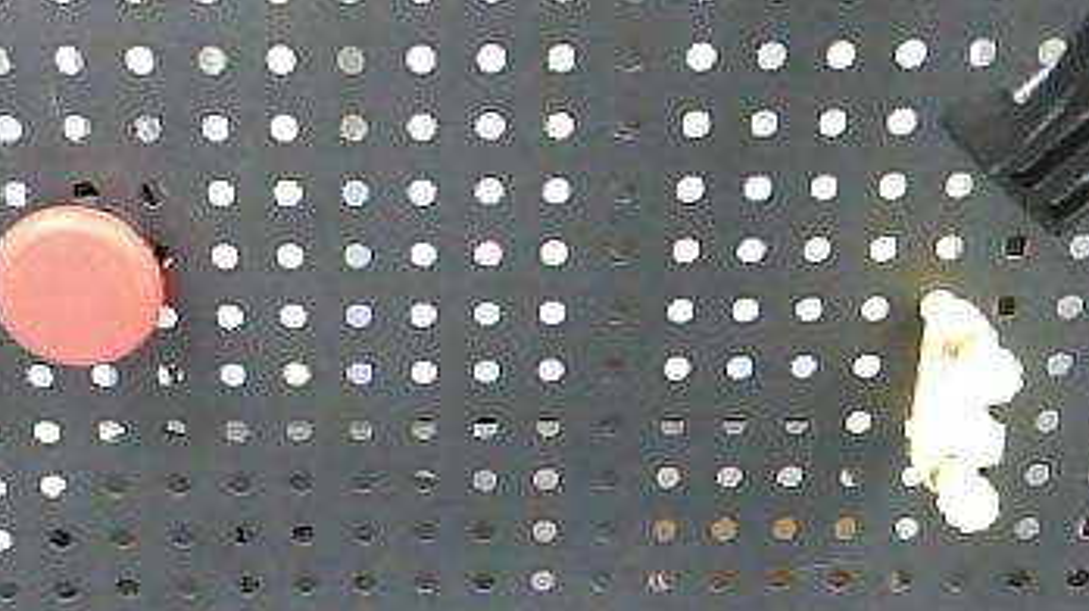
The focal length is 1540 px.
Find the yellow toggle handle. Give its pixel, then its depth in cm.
(971, 369), 34.4 cm
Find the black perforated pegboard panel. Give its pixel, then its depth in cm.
(322, 447), 39.2 cm
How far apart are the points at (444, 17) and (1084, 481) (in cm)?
20.6
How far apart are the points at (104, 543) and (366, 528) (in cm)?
6.9
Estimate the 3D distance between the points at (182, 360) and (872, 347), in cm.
17.0
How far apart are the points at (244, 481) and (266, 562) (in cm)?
2.5
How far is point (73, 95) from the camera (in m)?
0.35
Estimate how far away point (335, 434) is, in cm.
39.0
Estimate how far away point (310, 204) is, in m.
0.36
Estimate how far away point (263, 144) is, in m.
0.36
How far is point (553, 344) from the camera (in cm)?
37.9
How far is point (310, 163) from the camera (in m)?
0.36
